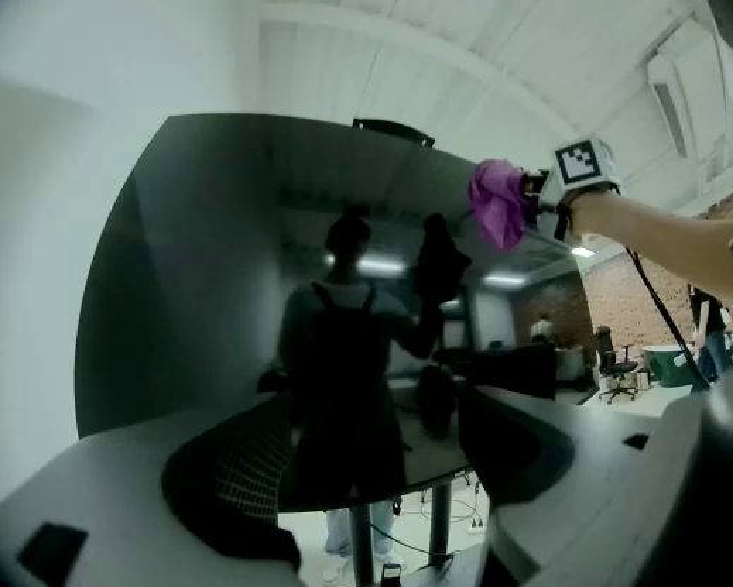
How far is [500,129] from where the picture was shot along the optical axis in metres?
1.300

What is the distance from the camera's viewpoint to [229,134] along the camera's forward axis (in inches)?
13.21

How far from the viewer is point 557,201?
194mm

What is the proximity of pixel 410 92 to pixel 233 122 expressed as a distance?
5.175ft

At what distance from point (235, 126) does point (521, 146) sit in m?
2.249

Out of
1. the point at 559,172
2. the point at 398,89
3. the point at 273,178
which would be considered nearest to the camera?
the point at 559,172

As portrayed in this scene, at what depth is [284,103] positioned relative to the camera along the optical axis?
1267mm

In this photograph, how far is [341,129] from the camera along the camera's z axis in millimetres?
404

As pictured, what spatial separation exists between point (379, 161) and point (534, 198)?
1.007 ft

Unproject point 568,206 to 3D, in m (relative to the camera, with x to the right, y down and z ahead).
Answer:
(0.261, -0.112, 0.195)

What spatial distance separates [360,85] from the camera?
1.175m

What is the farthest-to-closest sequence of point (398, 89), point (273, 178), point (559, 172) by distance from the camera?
point (398, 89) > point (273, 178) > point (559, 172)

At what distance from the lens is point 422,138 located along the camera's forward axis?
529 millimetres

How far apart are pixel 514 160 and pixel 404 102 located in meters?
1.231

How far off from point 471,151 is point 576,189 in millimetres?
2129

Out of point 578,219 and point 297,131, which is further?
point 297,131

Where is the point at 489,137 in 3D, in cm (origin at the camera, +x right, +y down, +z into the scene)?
(105.6, -137.1, 141.9)

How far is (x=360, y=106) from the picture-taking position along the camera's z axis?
1.348 meters

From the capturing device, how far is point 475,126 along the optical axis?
1.370m

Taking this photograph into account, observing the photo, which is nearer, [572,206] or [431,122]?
[572,206]

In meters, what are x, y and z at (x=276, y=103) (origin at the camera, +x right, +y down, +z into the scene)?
(-0.736, -1.457, 1.256)

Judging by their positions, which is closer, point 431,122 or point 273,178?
point 273,178

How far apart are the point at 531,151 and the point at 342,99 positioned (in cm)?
179.3
